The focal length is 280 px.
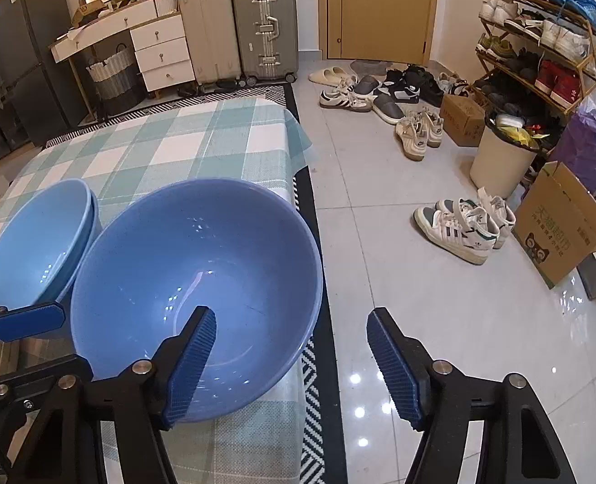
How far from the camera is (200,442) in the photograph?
0.613ft

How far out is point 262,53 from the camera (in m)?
1.56

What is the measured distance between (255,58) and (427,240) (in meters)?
1.61

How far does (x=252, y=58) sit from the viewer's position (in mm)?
1589

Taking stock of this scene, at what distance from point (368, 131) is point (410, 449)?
4.550 ft

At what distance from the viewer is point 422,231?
957 mm

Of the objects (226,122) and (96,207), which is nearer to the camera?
(96,207)

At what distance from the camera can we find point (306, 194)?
1057 mm

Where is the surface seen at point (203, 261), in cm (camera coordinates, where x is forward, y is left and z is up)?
(25.5, 9.0, -1.9)

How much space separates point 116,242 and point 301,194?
88.7 cm

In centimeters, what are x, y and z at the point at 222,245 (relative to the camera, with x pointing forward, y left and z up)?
(25.1, 7.0, -0.3)

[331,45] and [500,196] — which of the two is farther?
[331,45]

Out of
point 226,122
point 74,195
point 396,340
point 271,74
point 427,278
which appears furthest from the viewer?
point 271,74

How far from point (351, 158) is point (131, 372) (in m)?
1.25

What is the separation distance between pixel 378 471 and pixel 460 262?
729 millimetres

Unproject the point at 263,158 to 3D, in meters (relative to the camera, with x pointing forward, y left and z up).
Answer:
(0.403, 0.051, 0.125)

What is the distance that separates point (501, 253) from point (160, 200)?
3.728ft

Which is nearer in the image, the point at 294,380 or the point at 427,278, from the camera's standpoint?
the point at 294,380

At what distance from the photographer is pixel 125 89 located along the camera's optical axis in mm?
1625

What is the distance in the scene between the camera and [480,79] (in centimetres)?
131.4

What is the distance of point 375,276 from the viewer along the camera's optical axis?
0.86 meters

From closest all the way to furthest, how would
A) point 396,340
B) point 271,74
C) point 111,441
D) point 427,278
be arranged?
1. point 396,340
2. point 111,441
3. point 427,278
4. point 271,74

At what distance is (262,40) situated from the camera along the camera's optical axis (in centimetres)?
147.9
